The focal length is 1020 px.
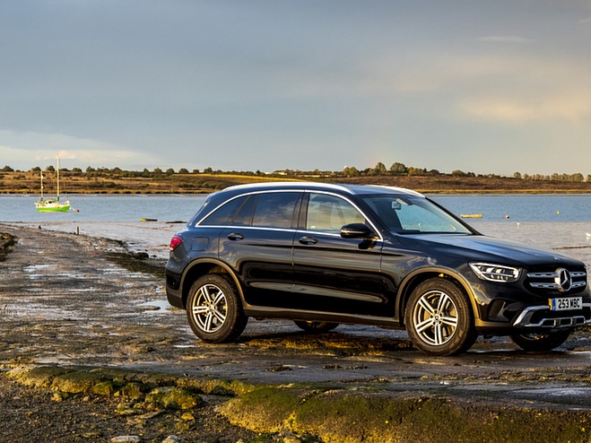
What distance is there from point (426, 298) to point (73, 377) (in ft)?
13.3

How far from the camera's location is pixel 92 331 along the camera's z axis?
45.6 ft

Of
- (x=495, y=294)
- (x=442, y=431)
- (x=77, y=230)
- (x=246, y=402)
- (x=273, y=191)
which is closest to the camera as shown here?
(x=442, y=431)

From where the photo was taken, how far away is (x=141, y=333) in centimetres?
1369

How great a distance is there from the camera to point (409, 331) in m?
11.6

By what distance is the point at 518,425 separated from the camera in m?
6.91

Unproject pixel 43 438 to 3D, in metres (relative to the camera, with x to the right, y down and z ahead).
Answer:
(-1.87, 1.61, 7.47)

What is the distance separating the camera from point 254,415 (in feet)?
26.4

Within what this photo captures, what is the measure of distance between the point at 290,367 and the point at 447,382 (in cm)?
210

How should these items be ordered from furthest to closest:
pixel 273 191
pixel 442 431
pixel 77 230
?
pixel 77 230 > pixel 273 191 > pixel 442 431

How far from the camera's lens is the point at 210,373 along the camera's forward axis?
32.9 feet

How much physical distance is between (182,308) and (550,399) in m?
6.56

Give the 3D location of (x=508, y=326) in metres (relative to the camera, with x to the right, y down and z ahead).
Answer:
(2.28, 1.13, 11.05)

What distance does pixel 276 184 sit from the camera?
13.1 meters

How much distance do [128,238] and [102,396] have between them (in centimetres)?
4399

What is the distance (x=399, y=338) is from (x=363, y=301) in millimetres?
2103

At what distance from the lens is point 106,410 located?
849 cm

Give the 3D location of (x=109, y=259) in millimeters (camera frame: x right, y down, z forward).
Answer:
(-5478, 1128, 29824)

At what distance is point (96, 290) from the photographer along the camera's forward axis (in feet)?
66.2

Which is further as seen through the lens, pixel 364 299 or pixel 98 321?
pixel 98 321

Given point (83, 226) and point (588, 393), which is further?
point (83, 226)

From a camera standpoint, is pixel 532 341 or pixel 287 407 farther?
pixel 532 341

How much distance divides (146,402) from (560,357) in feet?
16.6
